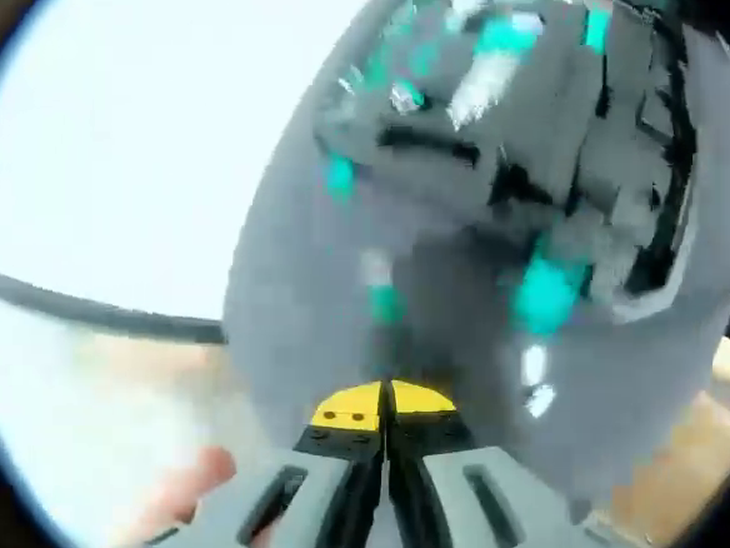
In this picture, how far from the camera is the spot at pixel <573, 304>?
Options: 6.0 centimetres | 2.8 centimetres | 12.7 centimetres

12.7 centimetres

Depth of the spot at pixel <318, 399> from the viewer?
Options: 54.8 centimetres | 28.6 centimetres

28.6 centimetres

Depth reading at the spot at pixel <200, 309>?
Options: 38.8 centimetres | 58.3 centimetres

58.3 centimetres

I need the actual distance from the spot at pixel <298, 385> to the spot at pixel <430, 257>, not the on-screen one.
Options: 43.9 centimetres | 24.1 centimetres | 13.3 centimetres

24.1 centimetres

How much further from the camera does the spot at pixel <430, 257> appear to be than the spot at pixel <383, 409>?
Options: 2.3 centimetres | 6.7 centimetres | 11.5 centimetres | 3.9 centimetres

11.5 centimetres

